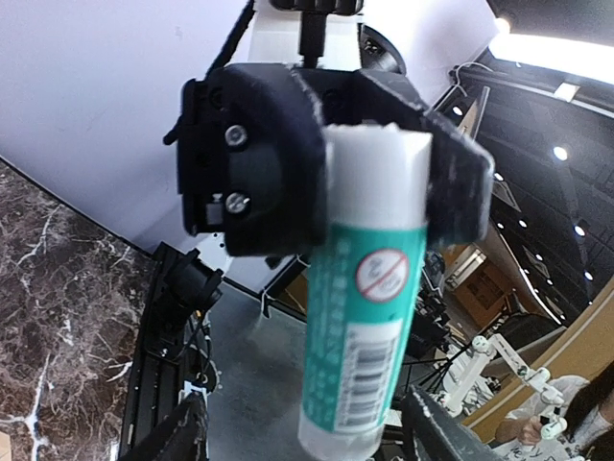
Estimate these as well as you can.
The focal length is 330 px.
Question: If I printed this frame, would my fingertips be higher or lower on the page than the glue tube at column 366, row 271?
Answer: lower

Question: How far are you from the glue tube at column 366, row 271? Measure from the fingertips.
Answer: roughly 6.0 cm

